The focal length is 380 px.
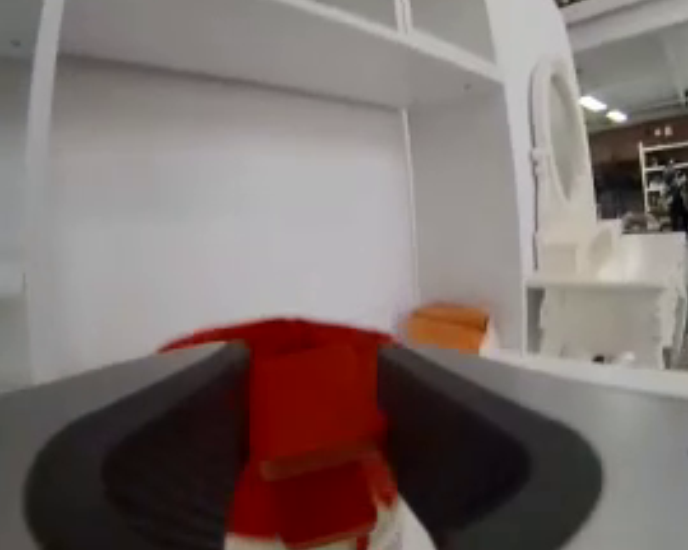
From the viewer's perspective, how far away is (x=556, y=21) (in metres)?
1.721

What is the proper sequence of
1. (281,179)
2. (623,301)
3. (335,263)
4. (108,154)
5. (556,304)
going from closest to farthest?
1. (108,154)
2. (281,179)
3. (335,263)
4. (623,301)
5. (556,304)

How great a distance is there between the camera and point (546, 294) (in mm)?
1229

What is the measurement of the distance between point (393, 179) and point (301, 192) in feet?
0.786

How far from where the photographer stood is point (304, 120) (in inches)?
24.20

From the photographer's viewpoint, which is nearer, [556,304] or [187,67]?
[187,67]

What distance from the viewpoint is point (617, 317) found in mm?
1076

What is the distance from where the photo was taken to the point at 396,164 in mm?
781

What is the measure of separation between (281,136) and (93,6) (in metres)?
0.362

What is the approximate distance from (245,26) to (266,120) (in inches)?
8.73

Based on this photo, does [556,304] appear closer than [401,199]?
No

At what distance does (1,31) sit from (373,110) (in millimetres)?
644

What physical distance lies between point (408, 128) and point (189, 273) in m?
0.537

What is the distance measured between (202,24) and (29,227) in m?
0.278

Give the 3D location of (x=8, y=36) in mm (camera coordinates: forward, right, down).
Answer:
(250, -343, -223)

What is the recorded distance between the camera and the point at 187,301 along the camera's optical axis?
0.519m

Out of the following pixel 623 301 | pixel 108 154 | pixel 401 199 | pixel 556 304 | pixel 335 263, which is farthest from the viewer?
pixel 556 304

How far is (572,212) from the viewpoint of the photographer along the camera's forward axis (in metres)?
1.458

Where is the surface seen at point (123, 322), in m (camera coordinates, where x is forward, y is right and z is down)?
(0.462, -0.280, 0.074)

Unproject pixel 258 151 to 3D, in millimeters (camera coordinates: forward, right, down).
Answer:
(564, -132, -189)

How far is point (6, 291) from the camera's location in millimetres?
198

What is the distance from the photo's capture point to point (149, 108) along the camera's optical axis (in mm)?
437

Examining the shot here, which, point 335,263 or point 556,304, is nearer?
point 335,263
